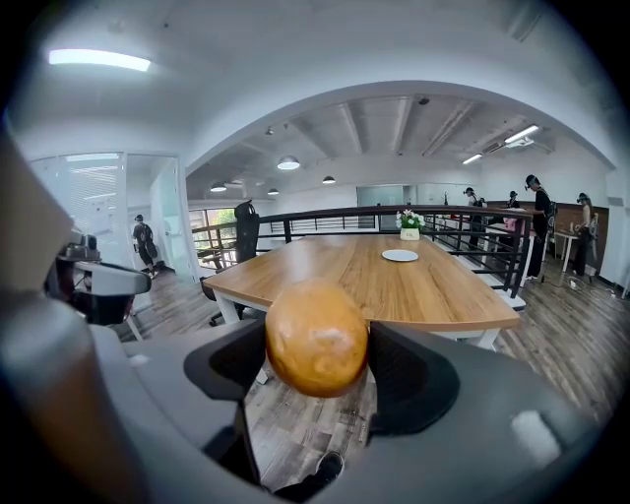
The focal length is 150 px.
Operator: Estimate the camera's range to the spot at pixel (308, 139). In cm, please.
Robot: 388.3 centimetres
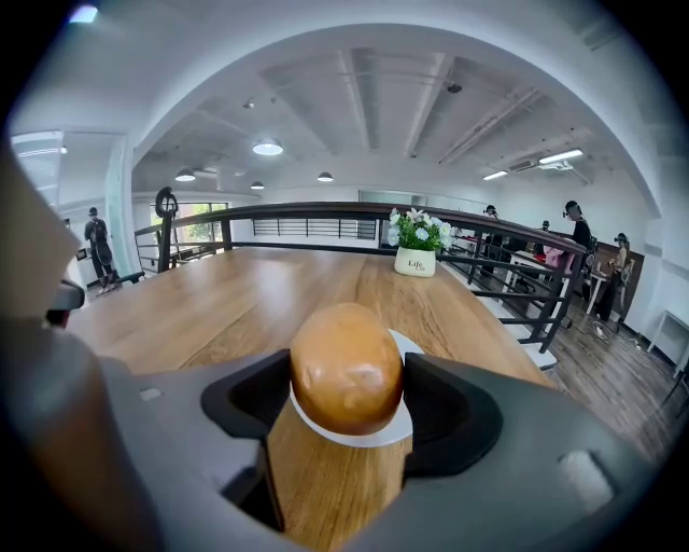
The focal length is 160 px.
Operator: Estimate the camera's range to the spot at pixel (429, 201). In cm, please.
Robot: 452.0 centimetres
